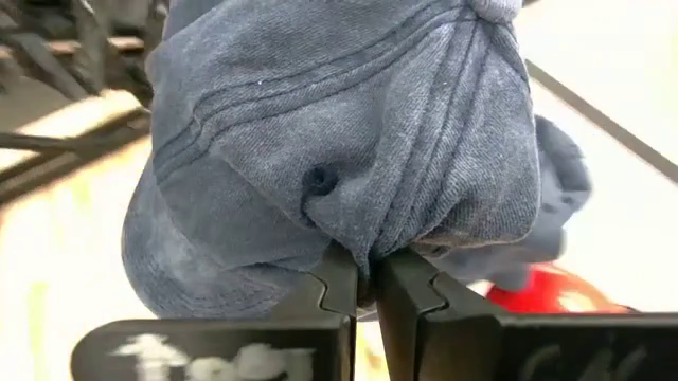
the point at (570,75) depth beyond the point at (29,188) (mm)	1080
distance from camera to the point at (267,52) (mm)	100
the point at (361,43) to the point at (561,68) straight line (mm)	2083
